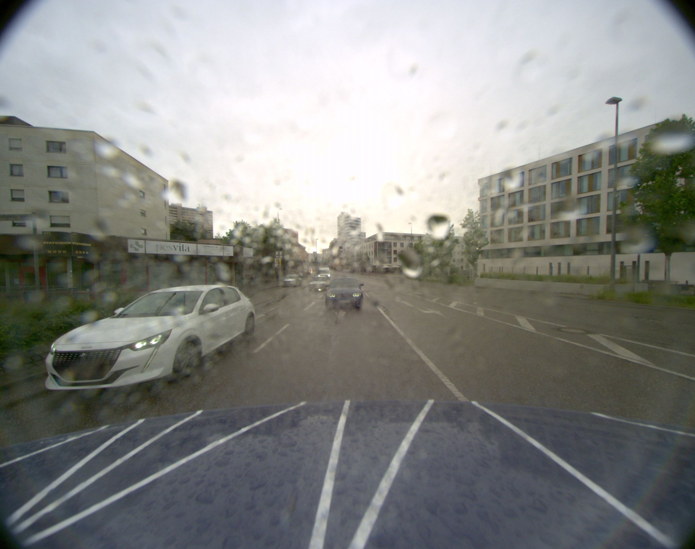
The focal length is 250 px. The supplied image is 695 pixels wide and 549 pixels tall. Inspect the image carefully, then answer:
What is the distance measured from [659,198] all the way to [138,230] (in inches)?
1947

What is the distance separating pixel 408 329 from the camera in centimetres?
729

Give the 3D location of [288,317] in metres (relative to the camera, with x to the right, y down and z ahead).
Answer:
(-2.42, 1.76, 10.07)

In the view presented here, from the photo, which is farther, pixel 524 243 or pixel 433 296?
pixel 524 243

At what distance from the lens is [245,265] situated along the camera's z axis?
3222 centimetres

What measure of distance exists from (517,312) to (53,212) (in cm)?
4384

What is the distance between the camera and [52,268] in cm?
1504

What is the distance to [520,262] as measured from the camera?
45.1 meters

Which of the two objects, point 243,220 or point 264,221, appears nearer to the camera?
point 243,220

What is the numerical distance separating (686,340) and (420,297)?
10.5 meters

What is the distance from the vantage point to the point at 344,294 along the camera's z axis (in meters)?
10.7

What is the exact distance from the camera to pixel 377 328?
24.5 ft

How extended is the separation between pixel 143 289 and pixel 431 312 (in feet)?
59.8

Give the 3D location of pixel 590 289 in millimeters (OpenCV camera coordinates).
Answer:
(13255, 843, 13404)

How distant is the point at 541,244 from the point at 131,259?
54.2 meters

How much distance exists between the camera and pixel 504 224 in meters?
47.5

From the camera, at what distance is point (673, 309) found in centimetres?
932

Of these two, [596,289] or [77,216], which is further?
[77,216]

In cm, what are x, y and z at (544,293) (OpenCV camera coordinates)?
(1269, 125, 1579)

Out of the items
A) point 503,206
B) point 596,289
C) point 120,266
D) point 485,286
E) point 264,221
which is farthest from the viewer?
point 264,221

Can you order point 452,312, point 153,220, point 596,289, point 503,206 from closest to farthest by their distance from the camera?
point 452,312 → point 596,289 → point 153,220 → point 503,206

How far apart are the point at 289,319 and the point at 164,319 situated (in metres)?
5.49

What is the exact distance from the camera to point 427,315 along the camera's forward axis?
31.2 ft
